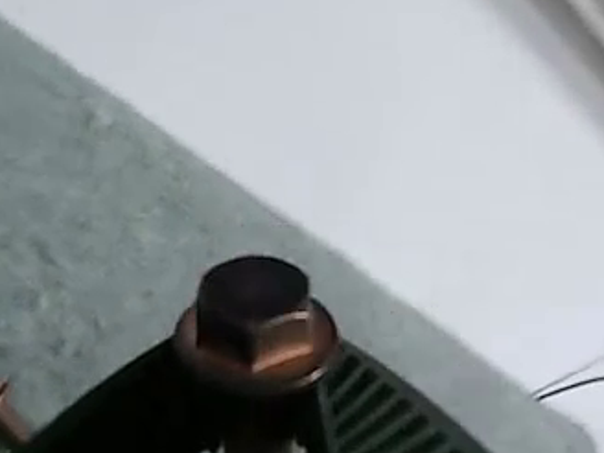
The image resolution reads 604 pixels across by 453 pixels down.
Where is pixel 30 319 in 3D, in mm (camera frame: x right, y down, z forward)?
(-112, 38, 340)

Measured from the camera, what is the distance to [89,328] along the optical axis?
0.365 m

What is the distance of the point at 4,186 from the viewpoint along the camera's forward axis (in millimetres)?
381

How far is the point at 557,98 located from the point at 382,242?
0.166m

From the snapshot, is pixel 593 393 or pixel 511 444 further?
pixel 593 393

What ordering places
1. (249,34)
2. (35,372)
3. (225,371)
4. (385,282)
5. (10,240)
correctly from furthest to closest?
(385,282) > (249,34) > (10,240) > (35,372) > (225,371)

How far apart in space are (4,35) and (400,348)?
0.350 meters

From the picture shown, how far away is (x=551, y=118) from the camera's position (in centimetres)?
59.2

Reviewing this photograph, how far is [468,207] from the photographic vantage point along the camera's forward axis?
2.088ft

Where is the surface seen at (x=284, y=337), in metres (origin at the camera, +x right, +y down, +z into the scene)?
(-0.002, 0.016, 0.117)

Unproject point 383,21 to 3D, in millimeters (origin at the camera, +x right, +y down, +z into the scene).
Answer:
(51, -128, 517)

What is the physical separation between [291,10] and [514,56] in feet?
0.510

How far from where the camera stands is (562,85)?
0.573m

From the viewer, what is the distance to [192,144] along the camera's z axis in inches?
21.82

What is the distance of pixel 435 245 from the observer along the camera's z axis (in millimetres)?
659

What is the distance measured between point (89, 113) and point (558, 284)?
430 mm

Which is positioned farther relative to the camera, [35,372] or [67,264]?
[67,264]

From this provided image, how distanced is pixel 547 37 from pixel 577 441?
0.440 metres

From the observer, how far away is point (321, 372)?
115mm

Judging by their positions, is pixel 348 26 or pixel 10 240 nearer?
pixel 10 240

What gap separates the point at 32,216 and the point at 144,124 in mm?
156

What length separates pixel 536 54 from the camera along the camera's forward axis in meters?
0.552

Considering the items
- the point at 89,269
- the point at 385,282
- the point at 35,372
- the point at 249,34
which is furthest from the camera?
the point at 385,282
